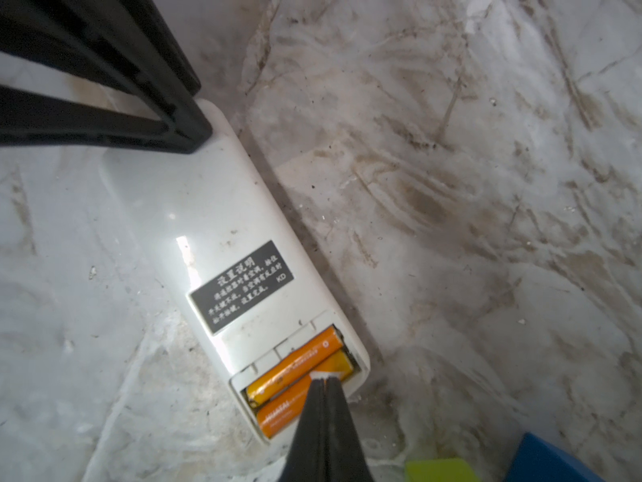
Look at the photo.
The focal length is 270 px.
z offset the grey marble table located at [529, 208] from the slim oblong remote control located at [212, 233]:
0.028 m
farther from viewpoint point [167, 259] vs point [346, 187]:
point [346, 187]
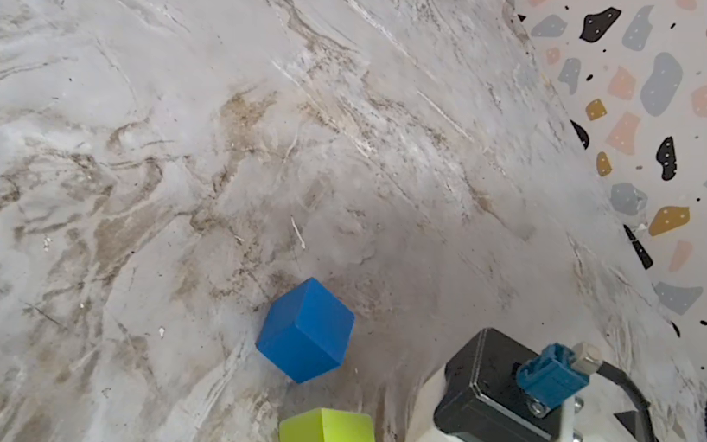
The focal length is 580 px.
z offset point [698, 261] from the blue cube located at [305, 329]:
0.473 m
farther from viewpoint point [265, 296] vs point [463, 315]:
point [463, 315]
